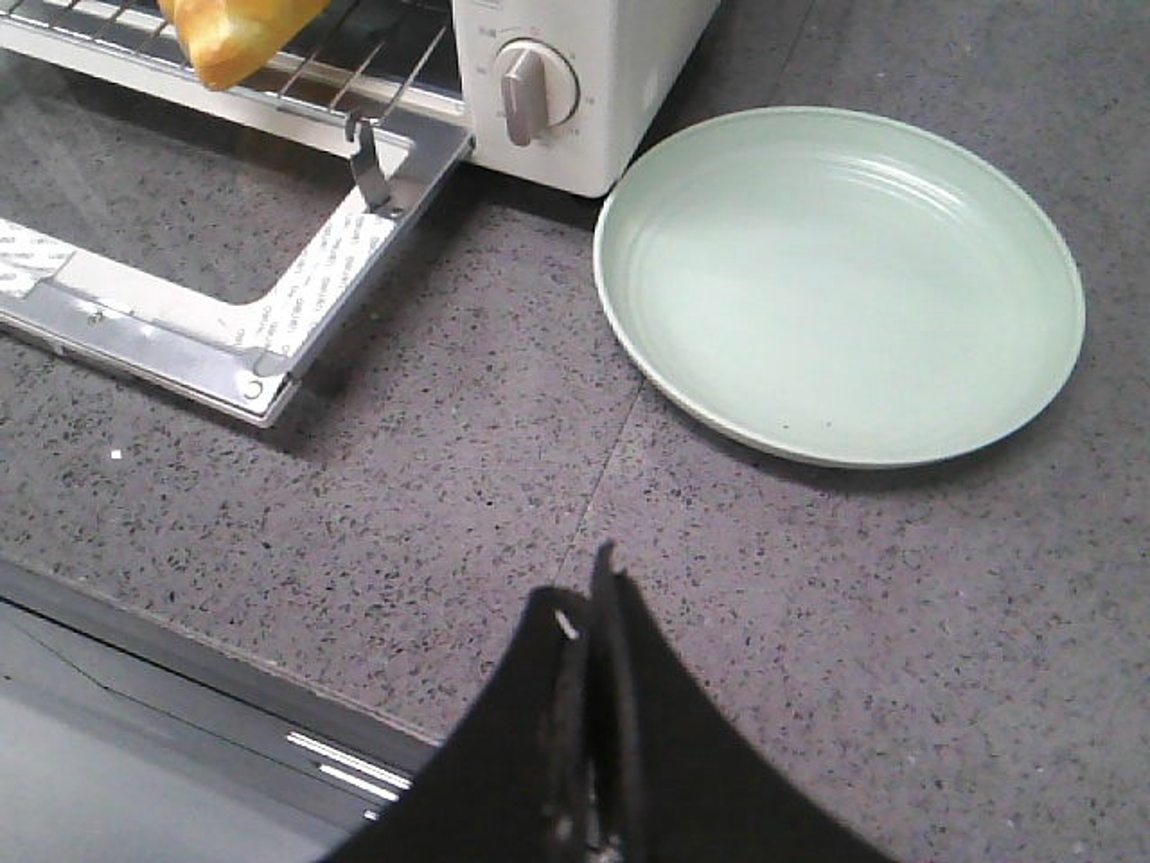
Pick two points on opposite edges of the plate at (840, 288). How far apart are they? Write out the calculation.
True size ~ 19.3 cm
Edges: (599, 287), (1080, 287)
Apparent size = 1080 - 599 = 481 px
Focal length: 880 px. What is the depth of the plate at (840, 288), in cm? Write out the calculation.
Depth = focal length * true size / apparent size = 880 * 19.3 / 481 = 35.3 cm
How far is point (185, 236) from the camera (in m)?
0.406
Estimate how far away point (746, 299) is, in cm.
38.2
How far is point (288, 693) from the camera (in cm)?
30.1
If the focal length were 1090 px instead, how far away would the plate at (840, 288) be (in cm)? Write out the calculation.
Depth = focal length * true size / apparent size = 1090 * 19.3 / 481 = 43.7 cm
